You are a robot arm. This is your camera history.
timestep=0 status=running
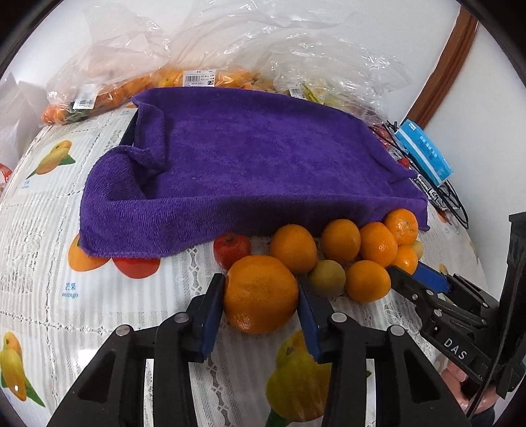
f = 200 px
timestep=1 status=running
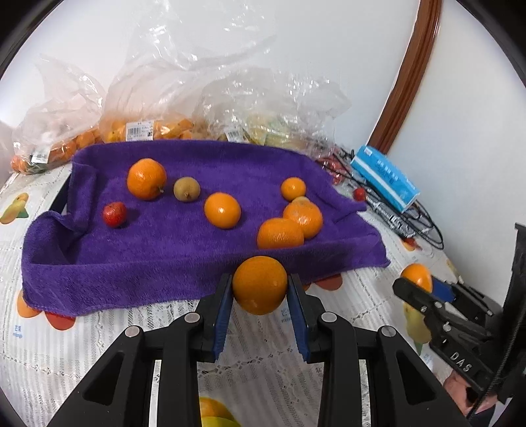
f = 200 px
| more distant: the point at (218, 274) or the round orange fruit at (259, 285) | point at (218, 274) |
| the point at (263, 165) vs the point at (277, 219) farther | point at (263, 165) |
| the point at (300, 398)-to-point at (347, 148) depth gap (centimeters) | 46.4 |
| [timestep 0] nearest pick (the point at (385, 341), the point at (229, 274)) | point at (385, 341) |
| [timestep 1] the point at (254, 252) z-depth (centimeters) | 13.6 |
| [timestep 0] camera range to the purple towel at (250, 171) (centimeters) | 18.2 |
